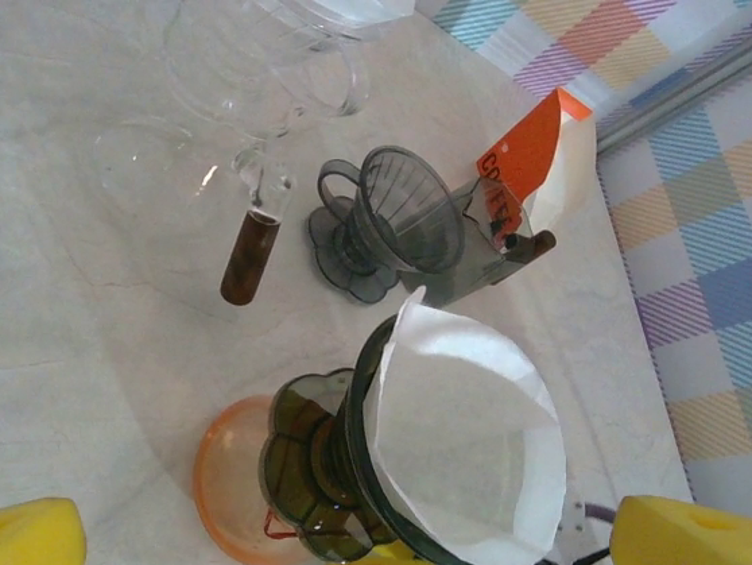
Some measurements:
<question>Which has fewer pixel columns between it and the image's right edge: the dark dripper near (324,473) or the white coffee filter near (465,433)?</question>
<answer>the white coffee filter</answer>
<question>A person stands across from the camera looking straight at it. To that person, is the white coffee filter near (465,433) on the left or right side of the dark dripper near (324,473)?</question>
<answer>left</answer>
